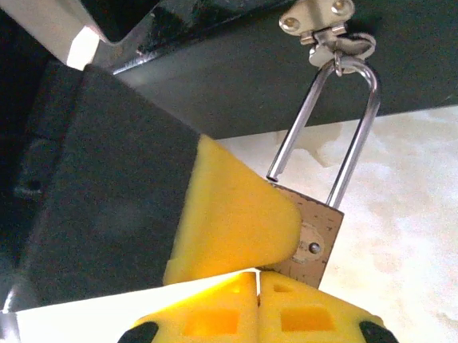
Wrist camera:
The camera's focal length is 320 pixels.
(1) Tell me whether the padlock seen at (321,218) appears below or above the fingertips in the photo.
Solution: Above
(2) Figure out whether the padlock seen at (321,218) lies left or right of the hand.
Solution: Right
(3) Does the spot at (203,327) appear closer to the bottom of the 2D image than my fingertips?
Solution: Yes
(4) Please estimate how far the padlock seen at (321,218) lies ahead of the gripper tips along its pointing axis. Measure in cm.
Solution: Approx. 0.9 centimeters
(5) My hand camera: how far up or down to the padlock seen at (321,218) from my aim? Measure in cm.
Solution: Up 1.9 centimeters
